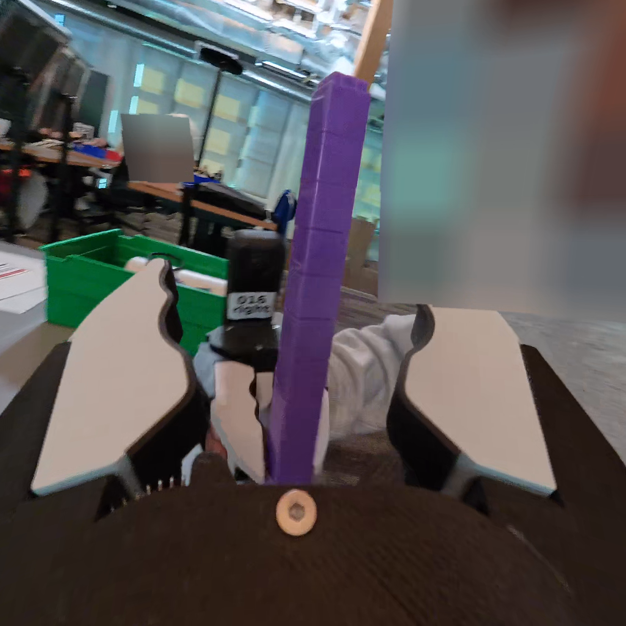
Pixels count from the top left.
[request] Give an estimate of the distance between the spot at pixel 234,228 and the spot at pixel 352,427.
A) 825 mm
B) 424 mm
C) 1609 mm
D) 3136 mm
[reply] C
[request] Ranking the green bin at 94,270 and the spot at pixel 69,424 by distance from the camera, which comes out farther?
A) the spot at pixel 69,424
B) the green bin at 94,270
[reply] B
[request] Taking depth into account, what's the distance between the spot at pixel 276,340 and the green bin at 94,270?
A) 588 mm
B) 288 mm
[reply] B
